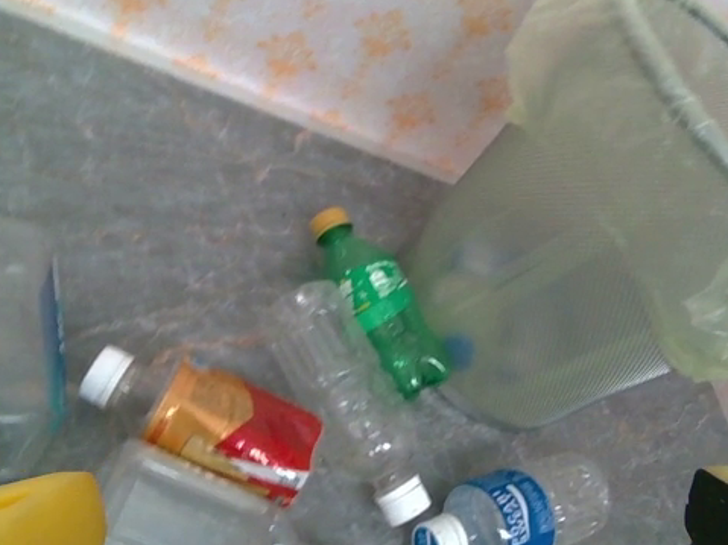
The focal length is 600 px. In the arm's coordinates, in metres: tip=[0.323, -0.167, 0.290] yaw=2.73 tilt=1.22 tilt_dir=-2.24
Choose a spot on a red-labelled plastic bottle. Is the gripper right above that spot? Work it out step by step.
Red-labelled plastic bottle: at (224, 427)
Going straight down, the gripper lands: below the image
Gap right in the image: about 0.036 m
Gap up in the image: about 0.107 m
Image right, in the arm's axes = (cos(yaw), sin(yaw)) = (cos(2.73), sin(2.73)) = (-0.916, 0.400)
Image up, in the arm's axes = (-sin(yaw), cos(yaw)) = (-0.400, -0.916)
Move = gap right * image right + gap up * image up = 0.036 * (-0.916, 0.400) + 0.107 * (-0.400, -0.916) = (-0.076, -0.084) m
Target = tip + move = (0.323, -0.167) + (-0.076, -0.084) = (0.247, -0.251) m
Length of the move = sqrt((-0.076)^2 + (-0.084)^2) = 0.113 m
Lined up (within 0.02 m)? 0.113 >= 0.02, so no
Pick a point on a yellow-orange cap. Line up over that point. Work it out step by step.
Yellow-orange cap: at (330, 220)
Going straight down, the gripper lands: below the image
Gap right in the image: about 0.094 m
Gap up in the image: about 0.301 m
Image right, in the arm's axes = (cos(yaw), sin(yaw)) = (cos(2.73), sin(2.73)) = (-0.916, 0.400)
Image up, in the arm's axes = (-sin(yaw), cos(yaw)) = (-0.400, -0.916)
Move = gap right * image right + gap up * image up = 0.094 * (-0.916, 0.400) + 0.301 * (-0.400, -0.916) = (-0.207, -0.238) m
Target = tip + move = (0.323, -0.167) + (-0.207, -0.238) = (0.116, -0.405) m
Length of the move = sqrt((-0.207)^2 + (-0.238)^2) = 0.315 m
Lined up before moving (within 0.02 m)? 0.315 >= 0.02, so no
